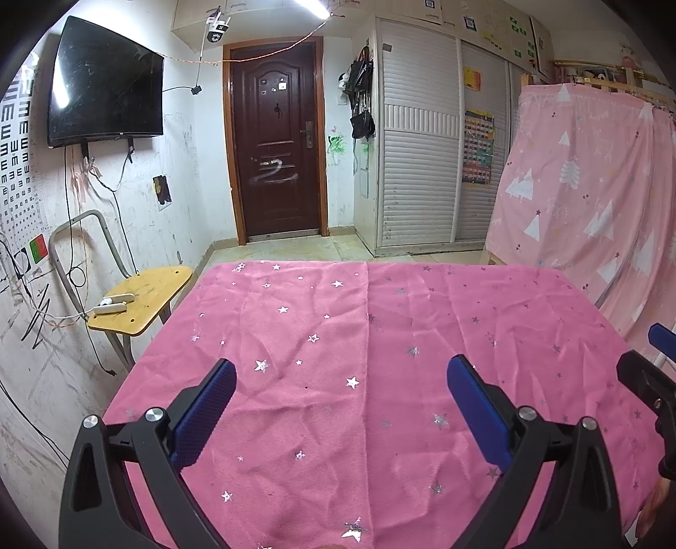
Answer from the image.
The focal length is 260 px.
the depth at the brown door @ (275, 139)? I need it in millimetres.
2048 millimetres
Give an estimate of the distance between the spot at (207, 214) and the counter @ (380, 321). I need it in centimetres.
246.6 centimetres
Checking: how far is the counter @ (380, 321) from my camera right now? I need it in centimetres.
25.0 centimetres
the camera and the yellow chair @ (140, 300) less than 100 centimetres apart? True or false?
true
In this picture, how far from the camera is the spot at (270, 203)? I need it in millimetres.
2344 millimetres
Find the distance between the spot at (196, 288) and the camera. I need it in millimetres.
306 millimetres
